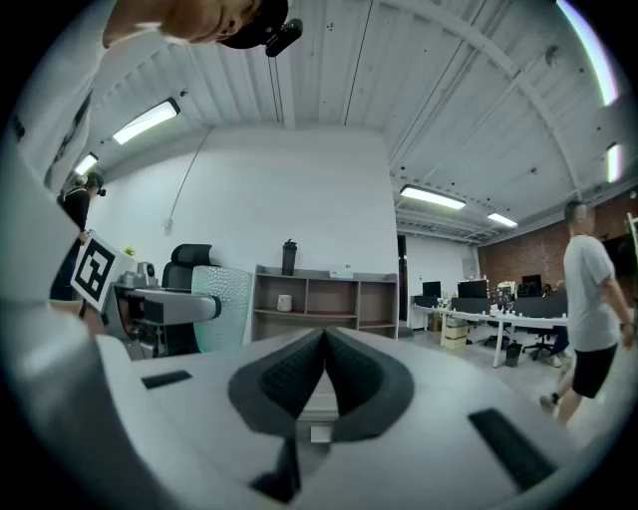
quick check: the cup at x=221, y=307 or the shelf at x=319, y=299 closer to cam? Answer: the cup
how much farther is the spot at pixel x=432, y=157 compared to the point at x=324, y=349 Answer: 146.0 cm
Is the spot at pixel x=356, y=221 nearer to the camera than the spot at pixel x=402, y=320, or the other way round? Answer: the spot at pixel x=356, y=221
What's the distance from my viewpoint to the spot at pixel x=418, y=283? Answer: 375.1 cm
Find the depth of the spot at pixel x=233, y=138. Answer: 120.0 cm
